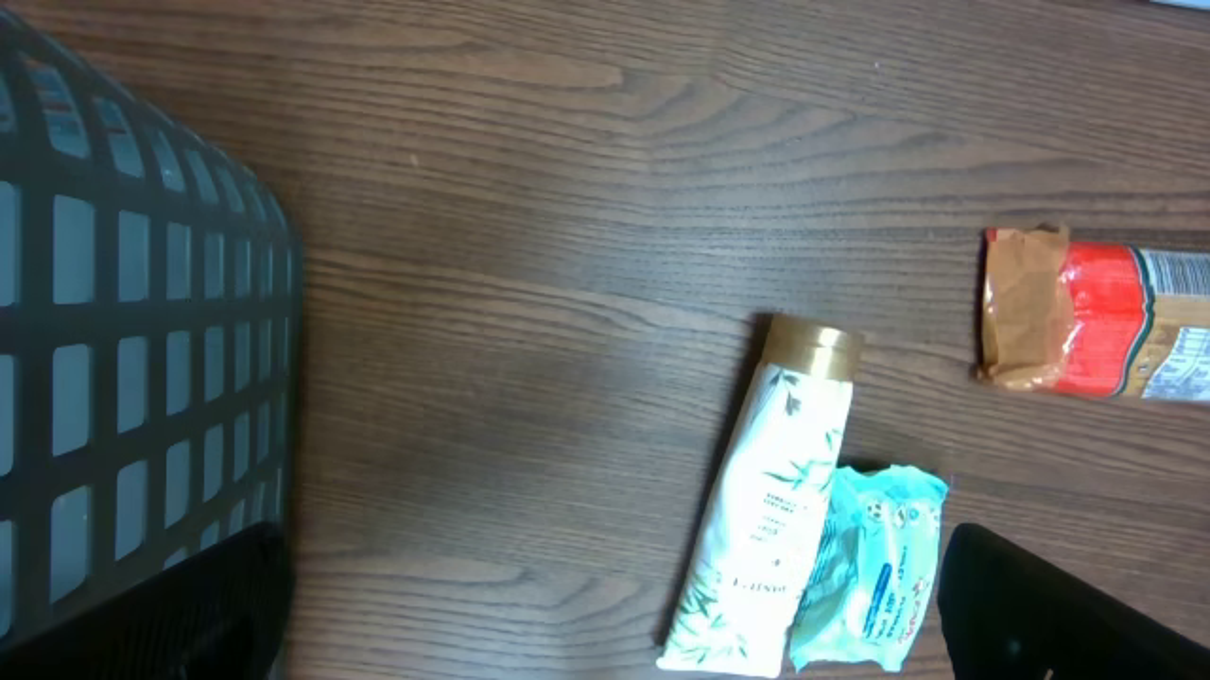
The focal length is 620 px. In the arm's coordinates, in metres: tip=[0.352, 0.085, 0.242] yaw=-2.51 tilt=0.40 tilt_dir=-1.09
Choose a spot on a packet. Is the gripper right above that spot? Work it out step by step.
Packet: pixel (1093, 305)
Where the gripper would land: (577, 377)
Offset right in the picture ≈ 0.279 m
Offset up in the picture ≈ 0.044 m
Picture right, in the arm's axes = (cos(yaw), sin(yaw)) = (cos(-2.51), sin(-2.51)) = (-0.807, -0.590)
Picture up, in the arm's axes = (-sin(yaw), cos(yaw)) = (0.590, -0.807)
Move = offset right × picture right + offset up × picture up = 0.279 × (-0.807, -0.590) + 0.044 × (0.590, -0.807) = (-0.199, -0.200) m
Target = tip + move = (0.352, 0.085) + (-0.199, -0.200) = (0.153, -0.115) m
Length of the move = √((-0.199)² + (-0.200)²) = 0.282 m
Lined up (within 0.02 m)? 0.282 ≥ 0.02, so no
